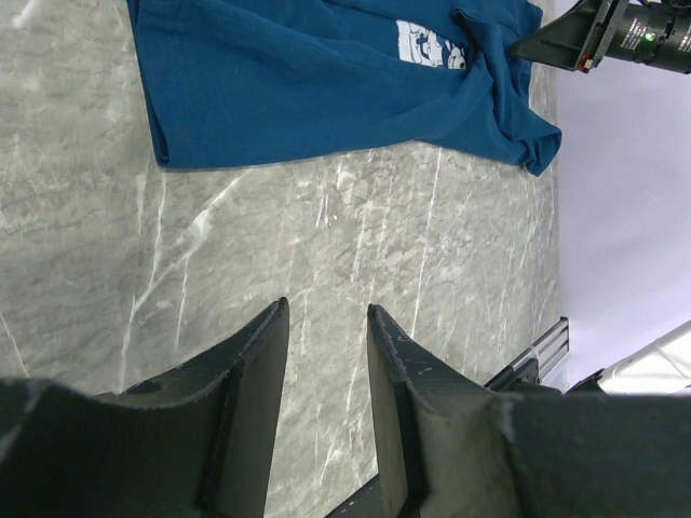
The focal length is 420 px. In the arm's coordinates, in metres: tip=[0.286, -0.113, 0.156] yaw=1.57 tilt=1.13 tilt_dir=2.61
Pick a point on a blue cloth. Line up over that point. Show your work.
Blue cloth: at (253, 81)
Going straight down, the gripper lands at: (156, 291)
Error right in the image ≈ 0.057 m
Error up in the image ≈ 0.141 m
Image right, in the arm's axes = (cos(yaw), sin(yaw)) = (cos(1.57), sin(1.57)) = (0.001, 1.000)
Image up, in the arm's axes = (-sin(yaw), cos(yaw)) = (-1.000, 0.001)
Move = error right × image right + error up × image up = 0.057 × (0.001, 1.000) + 0.141 × (-1.000, 0.001) = (-0.141, 0.057) m
Goal = tip + move = (0.286, -0.113) + (-0.141, 0.057) = (0.145, -0.056) m
Distance to move = √((-0.141)² + 0.057²) = 0.152 m
Already lined up (within 0.02 m)? 0.152 ≥ 0.02, so no
